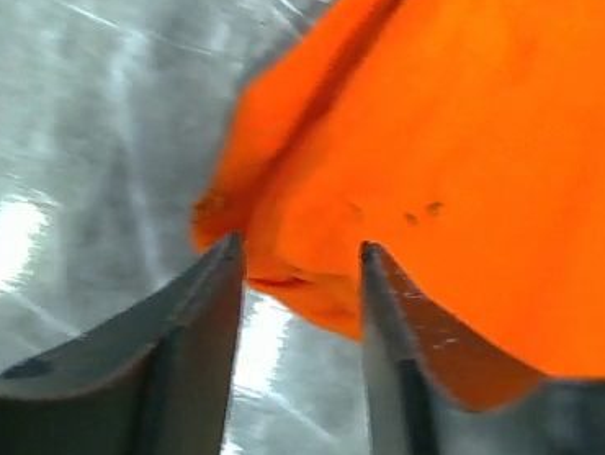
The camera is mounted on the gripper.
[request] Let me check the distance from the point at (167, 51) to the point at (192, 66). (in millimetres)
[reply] 10 mm.
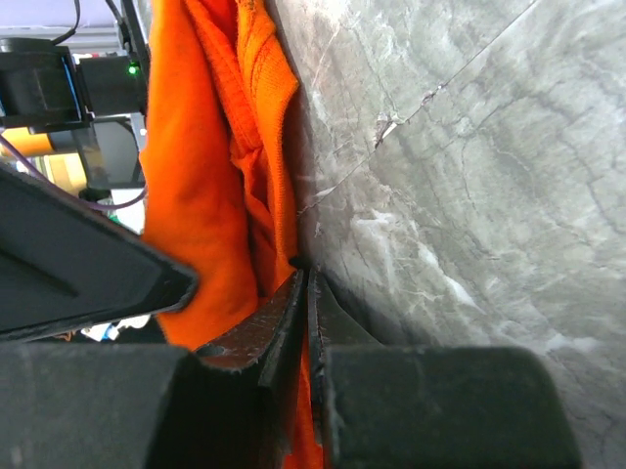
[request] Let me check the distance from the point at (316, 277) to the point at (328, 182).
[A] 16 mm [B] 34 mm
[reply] B
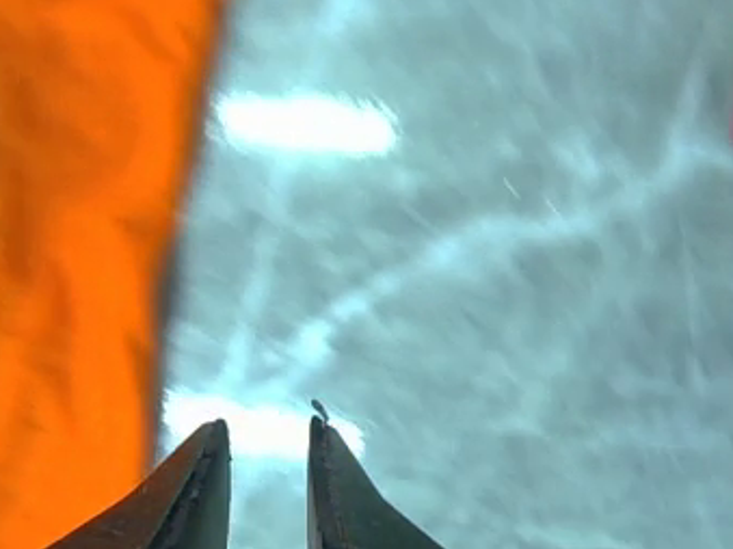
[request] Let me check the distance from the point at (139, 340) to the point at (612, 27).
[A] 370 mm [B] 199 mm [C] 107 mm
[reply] B
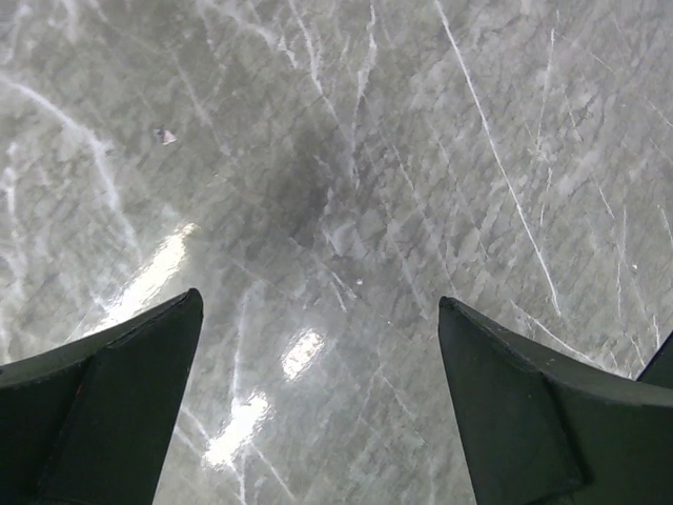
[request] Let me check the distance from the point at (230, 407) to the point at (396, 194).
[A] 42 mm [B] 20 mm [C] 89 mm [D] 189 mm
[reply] D
